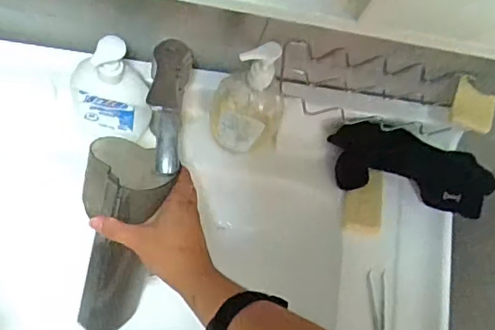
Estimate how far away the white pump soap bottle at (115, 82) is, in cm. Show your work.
Edge pixels: (110, 34), (110, 136)
Physical size ≈ 13.1 cm
Size in the image = 136 − 34 = 102 px
Focal length ≈ 530 px
Depth = focal length × physical size ÷ size in the image = 530 × 13.1 ÷ 102 = 68.1 cm
